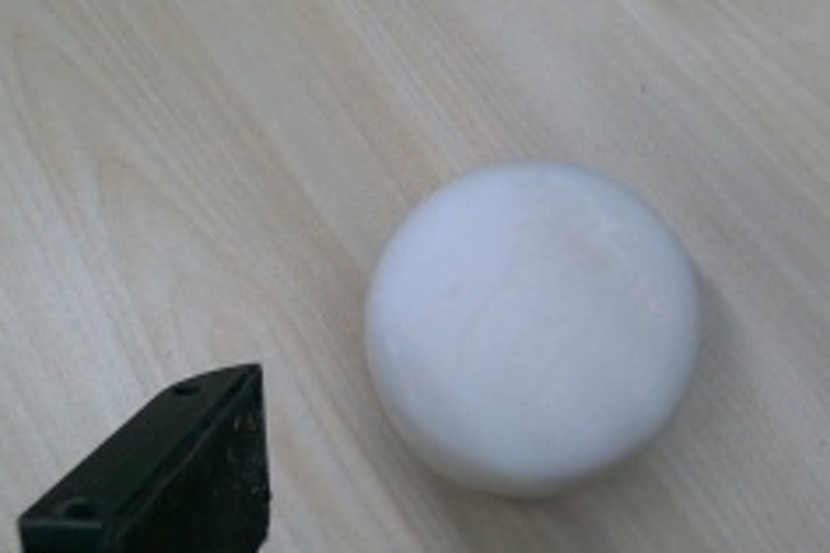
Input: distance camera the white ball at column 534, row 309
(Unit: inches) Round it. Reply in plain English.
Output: In this image, the depth of the white ball at column 534, row 309 is roughly 5 in.
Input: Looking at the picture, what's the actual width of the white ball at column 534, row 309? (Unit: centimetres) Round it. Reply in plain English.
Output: In reality, the white ball at column 534, row 309 is 6 cm wide.
